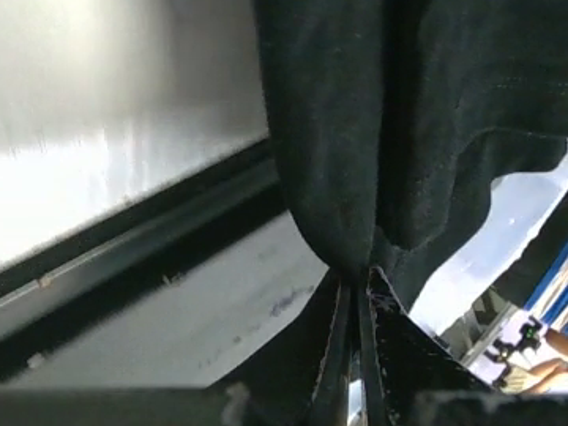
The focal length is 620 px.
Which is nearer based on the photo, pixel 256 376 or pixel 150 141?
pixel 256 376

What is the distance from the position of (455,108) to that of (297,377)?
0.11 m

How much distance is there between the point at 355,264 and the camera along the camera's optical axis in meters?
0.14

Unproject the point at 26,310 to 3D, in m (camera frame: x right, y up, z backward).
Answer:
(-0.059, -0.022, -0.148)

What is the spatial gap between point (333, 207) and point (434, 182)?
1.51 inches

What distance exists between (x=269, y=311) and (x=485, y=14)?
13.6cm

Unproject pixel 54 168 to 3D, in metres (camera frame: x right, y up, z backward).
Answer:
(-0.041, 0.008, -0.115)

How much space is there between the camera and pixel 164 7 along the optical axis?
106mm

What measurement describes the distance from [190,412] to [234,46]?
0.339 ft

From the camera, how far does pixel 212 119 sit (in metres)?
0.14

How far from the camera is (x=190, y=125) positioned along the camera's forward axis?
0.13 meters

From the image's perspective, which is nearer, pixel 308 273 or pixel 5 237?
pixel 5 237

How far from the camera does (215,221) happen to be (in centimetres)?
18.0

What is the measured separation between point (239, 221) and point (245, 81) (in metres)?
0.06

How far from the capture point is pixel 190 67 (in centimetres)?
12.1

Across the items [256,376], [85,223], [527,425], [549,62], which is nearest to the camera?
[527,425]

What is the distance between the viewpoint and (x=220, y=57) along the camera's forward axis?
126 mm

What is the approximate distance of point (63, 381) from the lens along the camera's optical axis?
16.9cm

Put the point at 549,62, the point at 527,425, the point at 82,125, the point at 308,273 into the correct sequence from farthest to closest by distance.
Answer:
1. the point at 308,273
2. the point at 549,62
3. the point at 82,125
4. the point at 527,425

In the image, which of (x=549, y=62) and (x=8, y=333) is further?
(x=549, y=62)

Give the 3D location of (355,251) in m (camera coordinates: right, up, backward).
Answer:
(0.017, -0.010, -0.148)

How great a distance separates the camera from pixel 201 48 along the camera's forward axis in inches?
4.73
